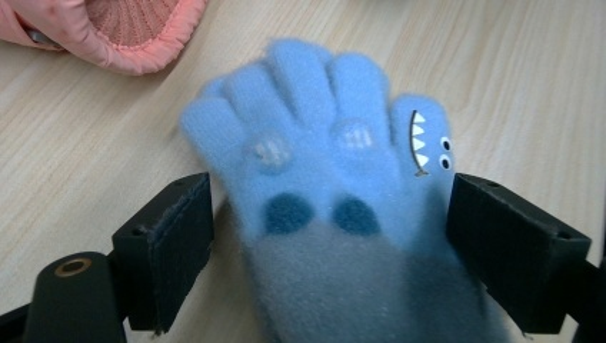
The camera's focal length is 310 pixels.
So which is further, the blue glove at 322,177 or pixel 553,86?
pixel 553,86
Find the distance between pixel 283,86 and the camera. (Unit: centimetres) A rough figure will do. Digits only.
10
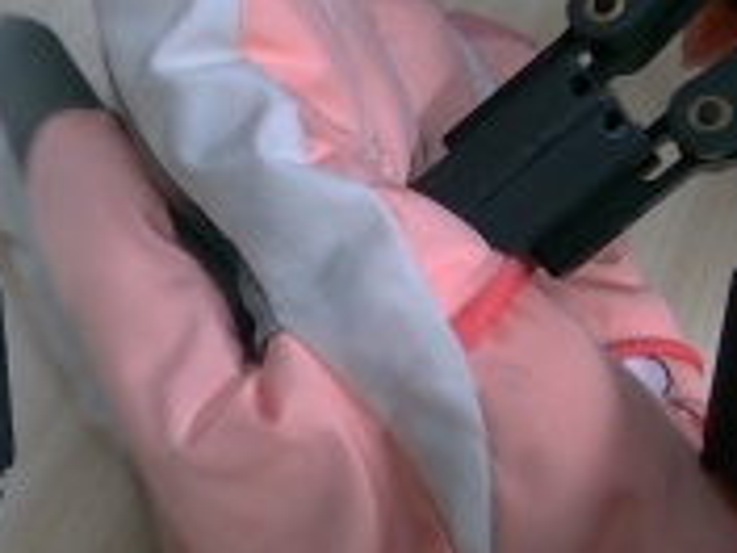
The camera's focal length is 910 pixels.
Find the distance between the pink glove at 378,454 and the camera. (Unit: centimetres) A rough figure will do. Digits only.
9
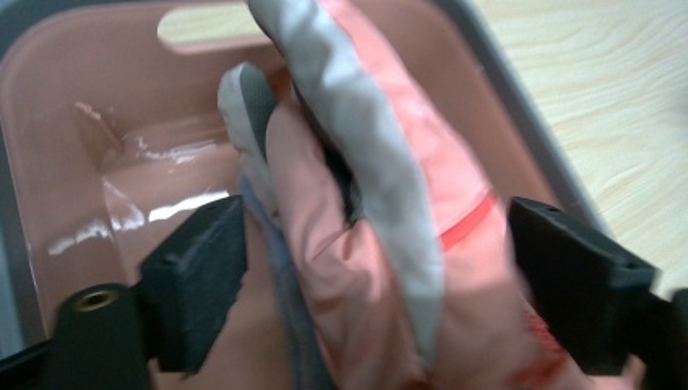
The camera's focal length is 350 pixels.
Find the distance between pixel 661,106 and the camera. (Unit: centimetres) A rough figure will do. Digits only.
37
